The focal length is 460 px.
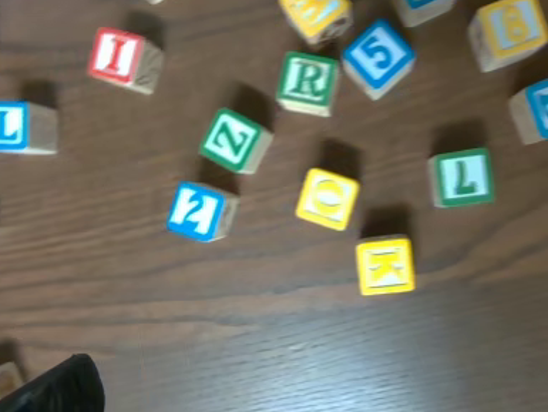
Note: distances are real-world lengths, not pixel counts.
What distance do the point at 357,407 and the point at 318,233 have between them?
0.384 ft

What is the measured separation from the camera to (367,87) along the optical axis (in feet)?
0.897

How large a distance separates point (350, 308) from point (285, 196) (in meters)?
0.085

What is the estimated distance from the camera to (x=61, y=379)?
0.287 feet

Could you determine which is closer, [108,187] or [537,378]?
[537,378]

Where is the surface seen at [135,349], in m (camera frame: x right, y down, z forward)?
(-0.094, 0.100, 0.327)

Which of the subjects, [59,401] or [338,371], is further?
[338,371]

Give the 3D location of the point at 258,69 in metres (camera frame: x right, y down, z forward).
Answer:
(-0.009, -0.089, 0.305)

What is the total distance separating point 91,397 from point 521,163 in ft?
0.879

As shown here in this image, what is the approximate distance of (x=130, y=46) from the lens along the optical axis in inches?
11.43

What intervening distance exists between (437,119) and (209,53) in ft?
0.508

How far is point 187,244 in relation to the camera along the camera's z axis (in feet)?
1.043

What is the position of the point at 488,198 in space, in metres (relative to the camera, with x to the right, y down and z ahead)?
(0.121, -0.004, 0.249)

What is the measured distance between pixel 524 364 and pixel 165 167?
26.5cm

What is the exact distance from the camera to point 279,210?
304mm

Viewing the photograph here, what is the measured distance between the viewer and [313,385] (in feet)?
0.992

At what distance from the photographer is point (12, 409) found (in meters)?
0.076

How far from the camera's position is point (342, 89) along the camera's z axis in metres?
0.295

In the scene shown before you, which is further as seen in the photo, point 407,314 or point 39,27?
point 39,27

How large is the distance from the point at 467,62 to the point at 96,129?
250 millimetres

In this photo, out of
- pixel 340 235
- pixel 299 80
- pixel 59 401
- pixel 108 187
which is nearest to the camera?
pixel 59 401

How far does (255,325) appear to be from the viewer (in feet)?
1.015

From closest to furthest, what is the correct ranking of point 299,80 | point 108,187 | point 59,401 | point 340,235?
point 59,401 → point 299,80 → point 340,235 → point 108,187
